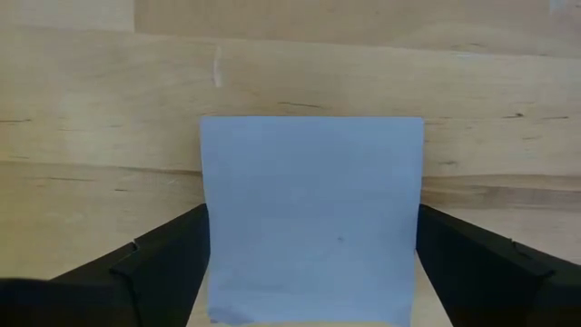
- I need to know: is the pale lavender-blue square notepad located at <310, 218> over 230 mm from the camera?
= No.
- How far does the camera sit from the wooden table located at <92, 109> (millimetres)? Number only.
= 107
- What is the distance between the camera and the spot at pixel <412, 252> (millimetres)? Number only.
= 106
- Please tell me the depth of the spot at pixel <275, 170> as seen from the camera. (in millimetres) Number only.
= 99
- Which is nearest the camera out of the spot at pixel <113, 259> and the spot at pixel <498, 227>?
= spot at pixel <113, 259>
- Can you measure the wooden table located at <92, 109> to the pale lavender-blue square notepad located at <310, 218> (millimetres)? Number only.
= 89
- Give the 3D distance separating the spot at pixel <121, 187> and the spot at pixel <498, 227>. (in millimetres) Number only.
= 149
